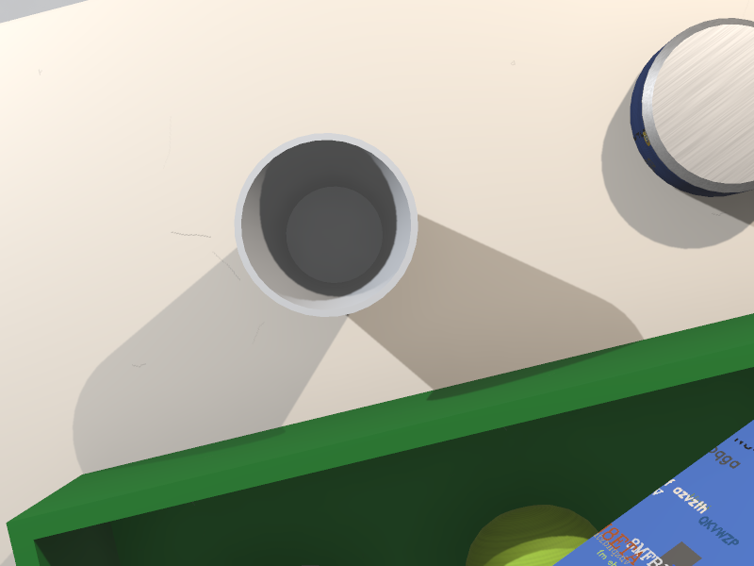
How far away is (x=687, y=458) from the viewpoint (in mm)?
585

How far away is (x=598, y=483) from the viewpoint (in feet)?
1.919

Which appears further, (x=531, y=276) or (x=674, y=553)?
(x=531, y=276)

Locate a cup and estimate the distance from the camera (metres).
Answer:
(326, 224), 0.584 metres

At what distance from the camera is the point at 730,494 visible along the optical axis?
45.9 centimetres

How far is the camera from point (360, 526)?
0.585 m

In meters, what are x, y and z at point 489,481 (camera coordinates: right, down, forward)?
(0.057, 0.101, 0.585)

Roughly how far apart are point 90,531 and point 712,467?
0.288 m

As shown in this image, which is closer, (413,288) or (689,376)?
(689,376)

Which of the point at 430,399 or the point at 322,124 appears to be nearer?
the point at 430,399

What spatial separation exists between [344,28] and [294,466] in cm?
23.9

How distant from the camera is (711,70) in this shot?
1.815 ft

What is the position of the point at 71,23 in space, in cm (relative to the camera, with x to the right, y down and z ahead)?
(-15.7, -13.3, 58.9)

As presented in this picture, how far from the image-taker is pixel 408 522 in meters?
0.585

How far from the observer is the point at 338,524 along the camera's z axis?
585 millimetres

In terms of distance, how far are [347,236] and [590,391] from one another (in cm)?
16.9

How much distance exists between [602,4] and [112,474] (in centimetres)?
34.0

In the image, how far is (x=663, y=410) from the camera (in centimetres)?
58.5
